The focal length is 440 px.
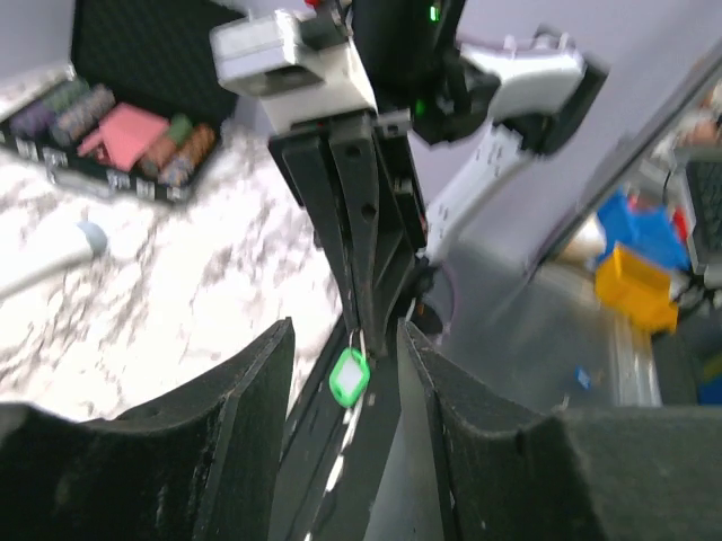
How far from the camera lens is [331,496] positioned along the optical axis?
52.7 centimetres

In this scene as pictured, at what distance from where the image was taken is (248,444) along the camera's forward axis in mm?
86

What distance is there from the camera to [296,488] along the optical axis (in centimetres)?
52.2

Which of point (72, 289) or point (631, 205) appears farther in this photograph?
point (631, 205)

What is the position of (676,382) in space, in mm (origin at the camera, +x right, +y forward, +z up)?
(1526, 2134, -521)

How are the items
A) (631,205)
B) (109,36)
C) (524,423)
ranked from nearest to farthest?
(524,423) < (109,36) < (631,205)

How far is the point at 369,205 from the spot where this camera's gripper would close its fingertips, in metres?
0.105

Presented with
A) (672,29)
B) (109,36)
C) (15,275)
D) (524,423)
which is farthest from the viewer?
(109,36)

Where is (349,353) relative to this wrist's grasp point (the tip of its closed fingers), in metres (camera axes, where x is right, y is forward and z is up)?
(-0.002, 0.098, -0.024)

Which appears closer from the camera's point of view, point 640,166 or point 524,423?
point 524,423

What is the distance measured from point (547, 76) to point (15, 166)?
760 mm

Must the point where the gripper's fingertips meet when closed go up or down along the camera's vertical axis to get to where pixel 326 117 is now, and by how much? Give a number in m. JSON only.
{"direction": "up", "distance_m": 0.104}

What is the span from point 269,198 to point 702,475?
0.831m

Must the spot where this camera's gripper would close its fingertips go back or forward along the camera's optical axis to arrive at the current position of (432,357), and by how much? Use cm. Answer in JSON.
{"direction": "back", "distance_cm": 4.1}

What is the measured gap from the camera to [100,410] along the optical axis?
502mm

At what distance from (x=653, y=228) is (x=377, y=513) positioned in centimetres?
98.1

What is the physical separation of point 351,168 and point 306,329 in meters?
0.468

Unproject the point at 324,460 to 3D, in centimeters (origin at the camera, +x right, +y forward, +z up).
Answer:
(-5.0, 55.2, -23.1)

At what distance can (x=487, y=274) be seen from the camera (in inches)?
35.31

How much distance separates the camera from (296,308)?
687mm

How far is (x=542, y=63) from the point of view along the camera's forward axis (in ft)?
1.385

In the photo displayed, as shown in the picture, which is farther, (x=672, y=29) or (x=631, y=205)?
(x=631, y=205)

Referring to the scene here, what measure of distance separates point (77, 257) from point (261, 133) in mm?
481

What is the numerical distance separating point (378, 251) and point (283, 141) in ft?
0.269

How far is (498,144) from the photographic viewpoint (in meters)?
0.553

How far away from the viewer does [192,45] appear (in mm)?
793

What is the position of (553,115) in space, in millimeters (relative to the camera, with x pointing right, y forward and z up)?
(215, 497, 182)
